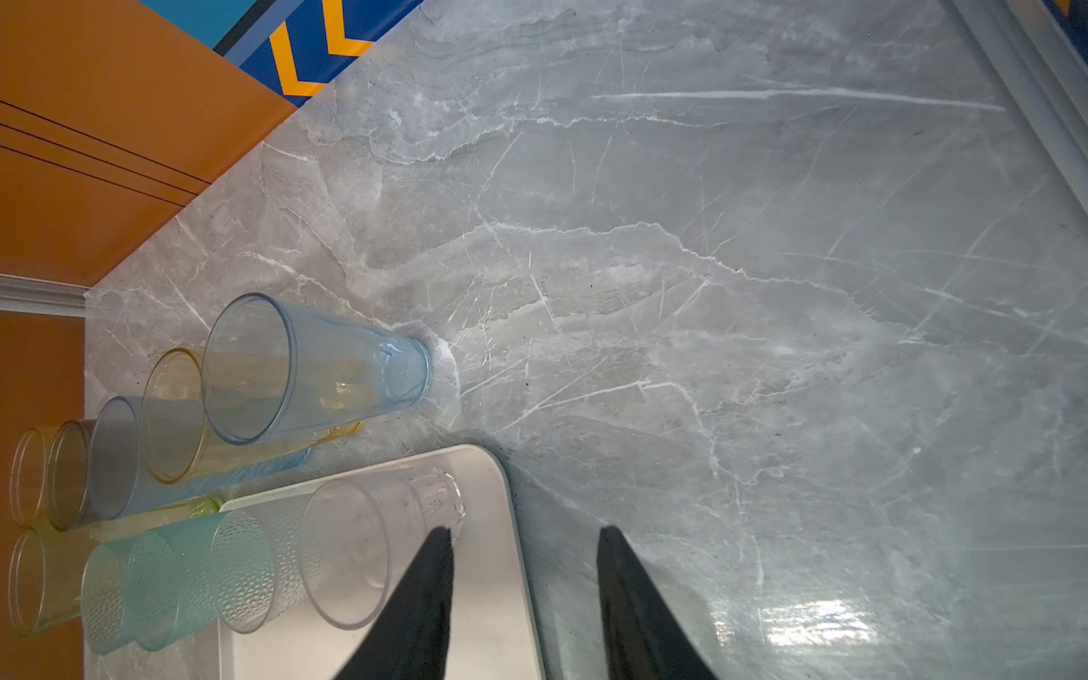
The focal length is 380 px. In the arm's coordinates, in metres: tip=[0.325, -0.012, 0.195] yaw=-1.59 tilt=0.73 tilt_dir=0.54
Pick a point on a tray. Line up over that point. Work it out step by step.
Tray: at (296, 647)
Spot straight below the gripper: (643, 443)
Offset right in the image ≈ -0.338 m
Offset up in the image ≈ -0.201 m
Image right, in the arm's axes = (cos(yaw), sin(yaw)) = (cos(-1.59), sin(-1.59)) = (-0.019, -1.000)
Image up, in the arm's axes = (-sin(yaw), cos(yaw)) = (1.000, -0.019)
Move = offset right × image right + offset up × image up = -0.338 × (-0.019, -1.000) + (-0.201) × (1.000, -0.019) = (-0.195, 0.342) m
New position = tip + move = (0.325, -0.012) + (-0.195, 0.342) = (0.130, 0.330) m
Distance to move = √((-0.195)² + 0.342²) = 0.394 m
Lined up already (within 0.02 m)? 0.394 ≥ 0.02, so no
